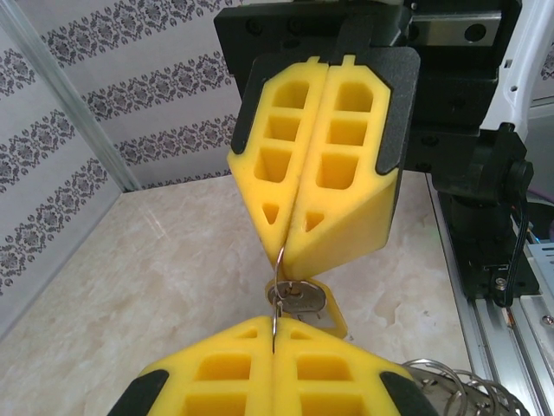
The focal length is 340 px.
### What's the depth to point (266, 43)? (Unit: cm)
The camera is 12.9 cm from point (266, 43).

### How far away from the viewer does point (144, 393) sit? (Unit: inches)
Roughly 2.3 in from the viewpoint.

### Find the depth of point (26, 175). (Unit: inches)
That's 27.6 in.

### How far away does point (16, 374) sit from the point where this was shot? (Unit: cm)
Approximately 50.5 cm.

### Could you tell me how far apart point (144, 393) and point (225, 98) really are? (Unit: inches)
Approximately 28.6 in.

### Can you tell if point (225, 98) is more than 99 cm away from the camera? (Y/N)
N

